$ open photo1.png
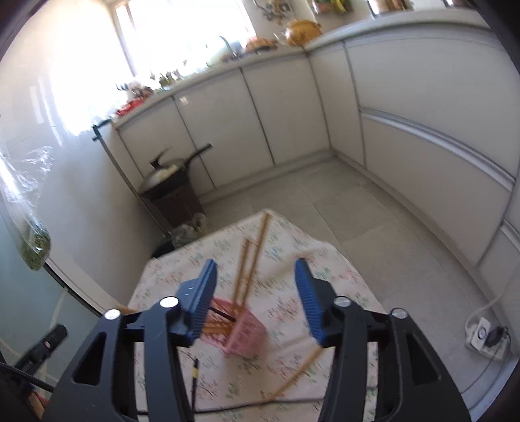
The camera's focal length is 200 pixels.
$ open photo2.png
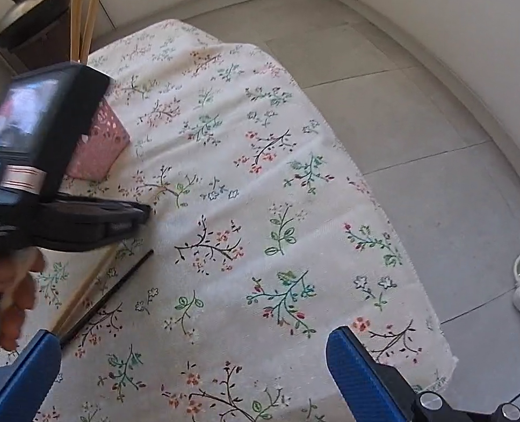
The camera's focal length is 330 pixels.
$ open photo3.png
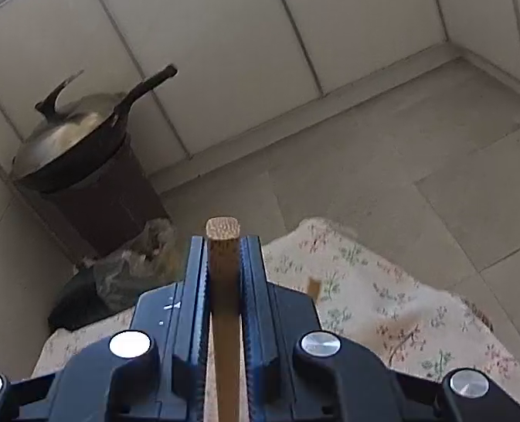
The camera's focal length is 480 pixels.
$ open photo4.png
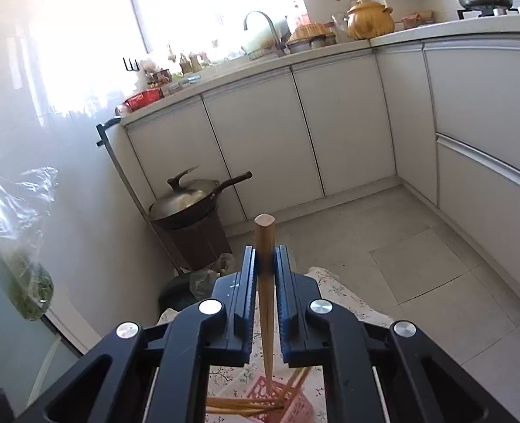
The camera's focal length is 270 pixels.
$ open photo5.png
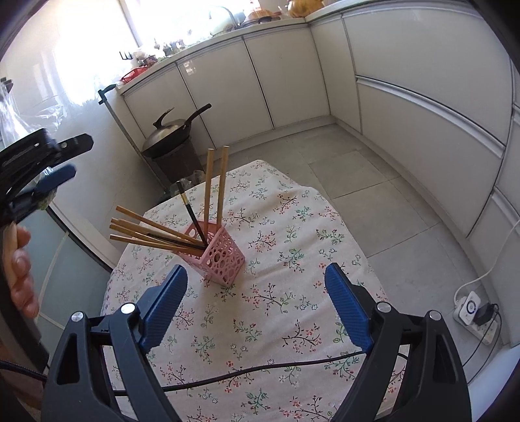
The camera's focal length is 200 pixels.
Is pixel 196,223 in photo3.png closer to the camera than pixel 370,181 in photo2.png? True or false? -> false
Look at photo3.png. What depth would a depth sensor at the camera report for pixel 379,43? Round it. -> 120 cm
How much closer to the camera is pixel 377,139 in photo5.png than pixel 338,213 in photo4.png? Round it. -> 56 cm
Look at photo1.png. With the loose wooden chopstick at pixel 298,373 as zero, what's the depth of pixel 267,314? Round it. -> 11 cm
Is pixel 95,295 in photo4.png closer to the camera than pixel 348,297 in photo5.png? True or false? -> false
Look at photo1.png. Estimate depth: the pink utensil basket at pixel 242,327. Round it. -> 25 cm
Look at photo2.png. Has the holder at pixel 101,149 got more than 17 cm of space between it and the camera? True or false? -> true
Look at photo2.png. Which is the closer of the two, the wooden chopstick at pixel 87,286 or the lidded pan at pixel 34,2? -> the wooden chopstick
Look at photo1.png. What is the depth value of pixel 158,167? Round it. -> 92 cm
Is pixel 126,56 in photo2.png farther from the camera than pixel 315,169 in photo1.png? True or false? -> false
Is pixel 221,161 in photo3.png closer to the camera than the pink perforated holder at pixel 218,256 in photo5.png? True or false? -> false
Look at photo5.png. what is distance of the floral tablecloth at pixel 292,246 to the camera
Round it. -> 35 cm
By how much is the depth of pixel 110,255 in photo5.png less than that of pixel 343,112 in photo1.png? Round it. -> 35 cm
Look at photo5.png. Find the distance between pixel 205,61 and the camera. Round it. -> 85 cm
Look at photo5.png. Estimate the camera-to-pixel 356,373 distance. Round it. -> 17 cm
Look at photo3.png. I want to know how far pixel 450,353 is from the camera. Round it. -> 41 cm
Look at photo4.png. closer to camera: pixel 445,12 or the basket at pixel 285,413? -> the basket at pixel 285,413
